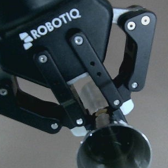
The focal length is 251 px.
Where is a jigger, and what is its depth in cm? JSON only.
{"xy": [113, 154], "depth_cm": 17.5}
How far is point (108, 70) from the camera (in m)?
0.357
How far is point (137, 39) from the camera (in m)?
0.170
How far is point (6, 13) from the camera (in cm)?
12.9
